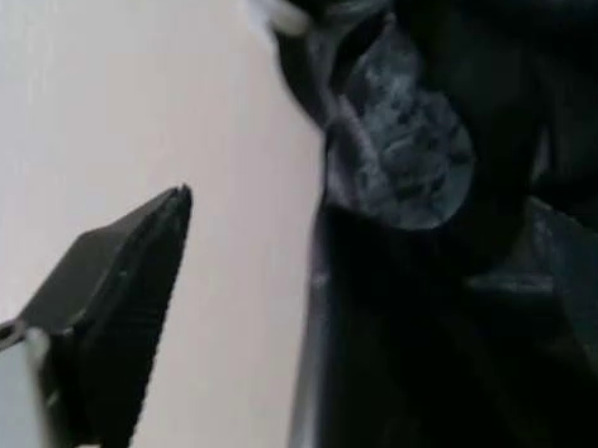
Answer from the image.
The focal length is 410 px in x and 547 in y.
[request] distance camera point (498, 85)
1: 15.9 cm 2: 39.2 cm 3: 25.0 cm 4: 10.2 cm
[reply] 4: 10.2 cm
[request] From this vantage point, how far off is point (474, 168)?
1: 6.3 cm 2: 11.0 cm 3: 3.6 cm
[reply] 2: 11.0 cm
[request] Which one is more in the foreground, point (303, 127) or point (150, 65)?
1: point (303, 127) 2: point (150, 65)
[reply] 1: point (303, 127)
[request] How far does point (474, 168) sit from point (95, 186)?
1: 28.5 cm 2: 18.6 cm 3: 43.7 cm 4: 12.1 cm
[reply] 1: 28.5 cm
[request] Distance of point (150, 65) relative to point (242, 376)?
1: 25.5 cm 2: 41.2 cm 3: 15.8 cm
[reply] 3: 15.8 cm
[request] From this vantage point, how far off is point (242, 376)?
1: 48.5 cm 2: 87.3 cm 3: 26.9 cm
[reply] 3: 26.9 cm
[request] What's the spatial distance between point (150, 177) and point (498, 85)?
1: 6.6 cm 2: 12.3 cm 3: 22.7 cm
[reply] 3: 22.7 cm
